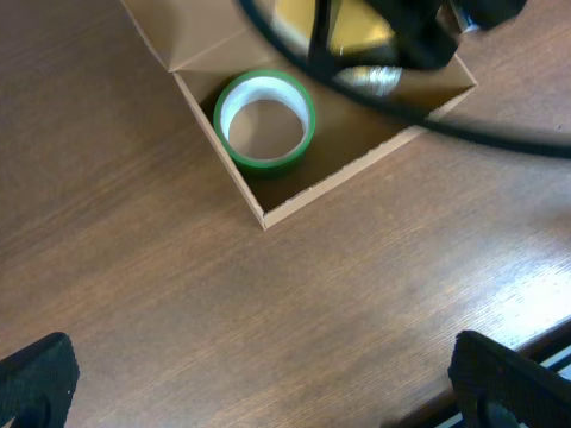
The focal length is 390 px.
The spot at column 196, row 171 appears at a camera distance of 38 cm.
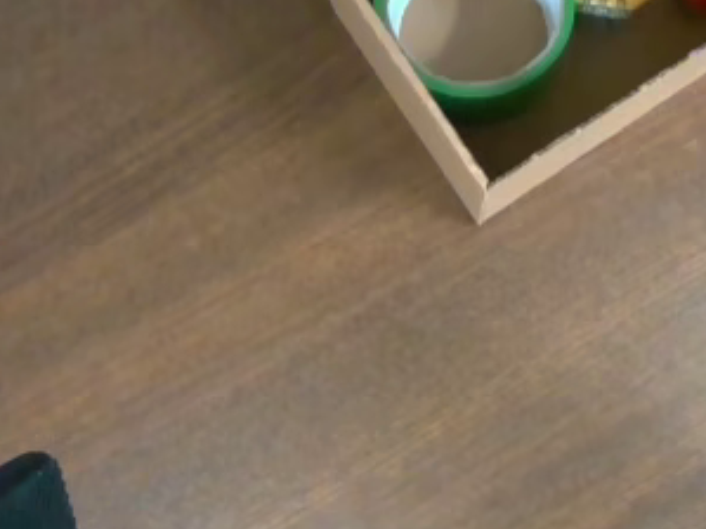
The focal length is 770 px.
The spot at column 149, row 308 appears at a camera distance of 40 cm.
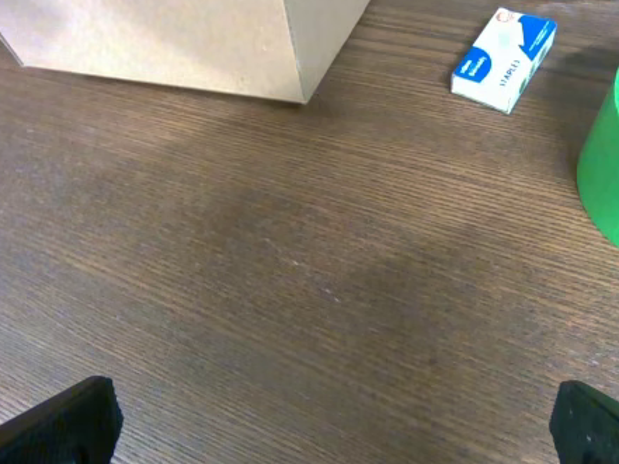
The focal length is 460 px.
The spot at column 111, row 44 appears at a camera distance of 24 cm.
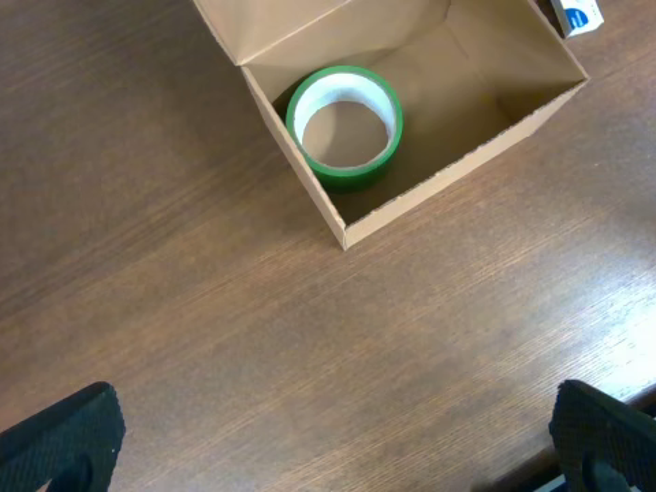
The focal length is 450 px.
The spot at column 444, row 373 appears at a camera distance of 36 cm.
